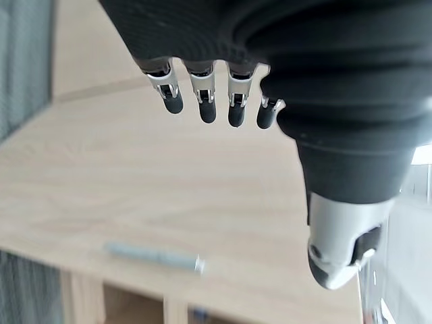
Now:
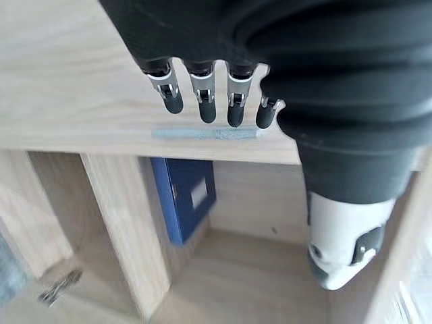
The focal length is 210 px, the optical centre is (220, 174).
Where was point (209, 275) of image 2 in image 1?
out of view
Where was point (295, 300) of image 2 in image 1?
out of view
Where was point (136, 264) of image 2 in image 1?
out of view
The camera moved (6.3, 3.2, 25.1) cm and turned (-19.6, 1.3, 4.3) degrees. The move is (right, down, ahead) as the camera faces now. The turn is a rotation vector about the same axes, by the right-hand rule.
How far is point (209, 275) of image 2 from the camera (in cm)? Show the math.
Same point in image 1: out of view, so can't triangulate
Estimated depth ≈ 55.9 cm
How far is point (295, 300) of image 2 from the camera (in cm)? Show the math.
Same point in image 1: out of view, so can't triangulate
Estimated depth ≈ 47.7 cm
